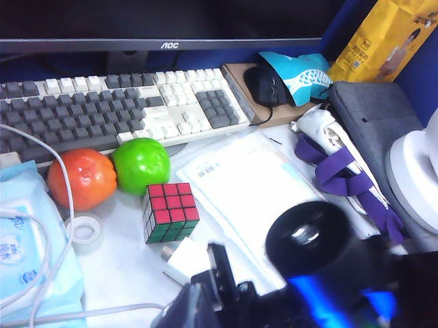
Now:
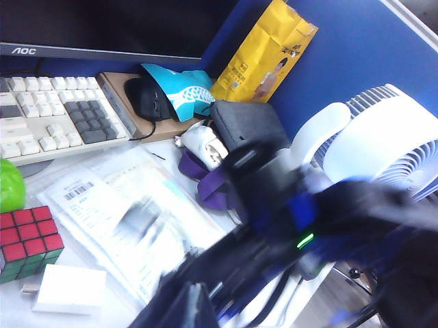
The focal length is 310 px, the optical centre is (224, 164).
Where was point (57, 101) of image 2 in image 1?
[190, 91]
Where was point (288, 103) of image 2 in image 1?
[420, 81]
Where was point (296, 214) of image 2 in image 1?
moved
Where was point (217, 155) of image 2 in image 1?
[336, 138]
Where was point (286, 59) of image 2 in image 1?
[418, 30]
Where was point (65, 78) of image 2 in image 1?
[195, 71]
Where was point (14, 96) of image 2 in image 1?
[158, 89]
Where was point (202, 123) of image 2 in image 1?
[319, 107]
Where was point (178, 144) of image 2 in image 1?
[294, 129]
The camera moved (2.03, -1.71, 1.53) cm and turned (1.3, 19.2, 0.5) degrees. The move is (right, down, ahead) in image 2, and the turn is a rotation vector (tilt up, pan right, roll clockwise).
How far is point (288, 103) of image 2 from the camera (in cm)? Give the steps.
Same point in image 1: (420, 81)
Lens distortion: small
Without the rotation = (420, 81) rotated by (-1.3, -19.2, -0.5) degrees = (295, 98)
Parallax in x = 295 − 288 = 7 px, too small to triangulate
Depth ≈ 86.2 cm
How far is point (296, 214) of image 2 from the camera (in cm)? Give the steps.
Same point in image 1: it moved, so can't triangulate
Depth ≈ 24.8 cm
